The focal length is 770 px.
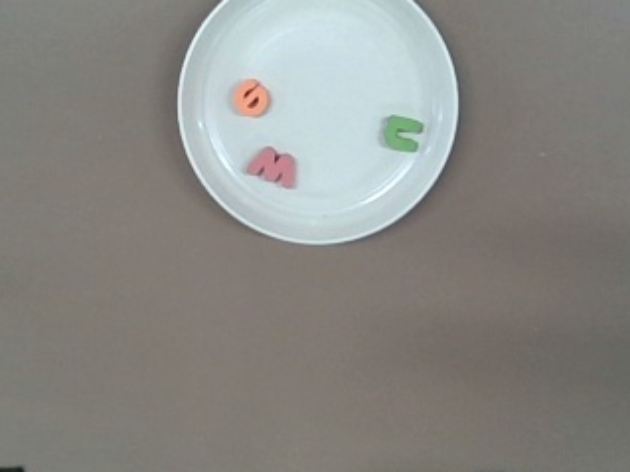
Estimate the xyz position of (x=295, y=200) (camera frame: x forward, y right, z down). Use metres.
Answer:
(0.578, -0.015, -0.027)

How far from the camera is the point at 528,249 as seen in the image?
1.943 ft

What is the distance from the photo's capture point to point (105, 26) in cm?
55.0

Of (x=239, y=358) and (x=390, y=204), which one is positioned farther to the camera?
(x=239, y=358)

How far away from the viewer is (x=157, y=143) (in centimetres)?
57.4

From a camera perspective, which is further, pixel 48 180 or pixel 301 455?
pixel 301 455

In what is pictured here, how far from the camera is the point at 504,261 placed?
1.952 feet

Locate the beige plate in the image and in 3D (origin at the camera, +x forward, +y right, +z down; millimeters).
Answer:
(324, 2), at (534, 7, -164)

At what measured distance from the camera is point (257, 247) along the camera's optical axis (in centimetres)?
59.6

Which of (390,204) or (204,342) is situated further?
(204,342)

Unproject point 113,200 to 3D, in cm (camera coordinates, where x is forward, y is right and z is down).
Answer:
(58.7, -15.5, -2.8)

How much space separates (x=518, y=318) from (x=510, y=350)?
2.8cm

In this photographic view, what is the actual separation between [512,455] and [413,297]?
165 millimetres

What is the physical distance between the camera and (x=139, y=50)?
555mm

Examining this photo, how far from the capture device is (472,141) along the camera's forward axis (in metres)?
0.569

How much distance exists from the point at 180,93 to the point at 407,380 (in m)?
0.290

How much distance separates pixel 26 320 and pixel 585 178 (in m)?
0.453

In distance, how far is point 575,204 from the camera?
581 mm
